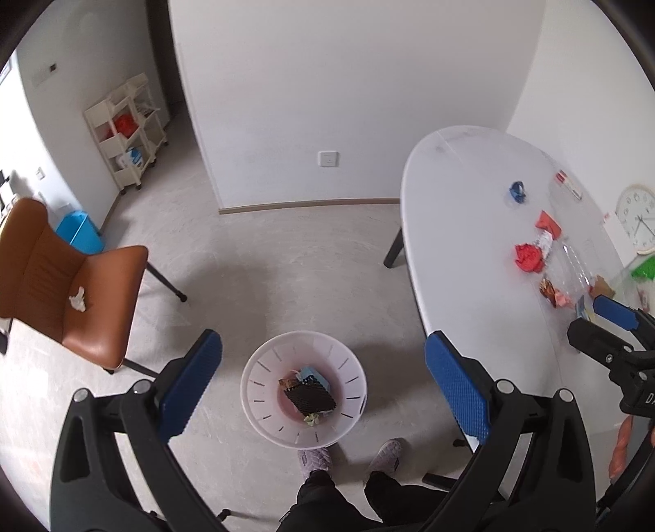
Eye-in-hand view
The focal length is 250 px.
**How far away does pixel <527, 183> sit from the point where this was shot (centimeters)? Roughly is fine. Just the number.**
52

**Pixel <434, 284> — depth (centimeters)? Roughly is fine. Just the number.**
34

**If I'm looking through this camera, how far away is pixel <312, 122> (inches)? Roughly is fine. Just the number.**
40

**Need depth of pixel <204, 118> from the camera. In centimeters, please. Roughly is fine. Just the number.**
90

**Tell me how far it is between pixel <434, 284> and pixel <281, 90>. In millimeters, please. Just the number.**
986

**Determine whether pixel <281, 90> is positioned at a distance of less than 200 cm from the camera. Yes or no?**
yes

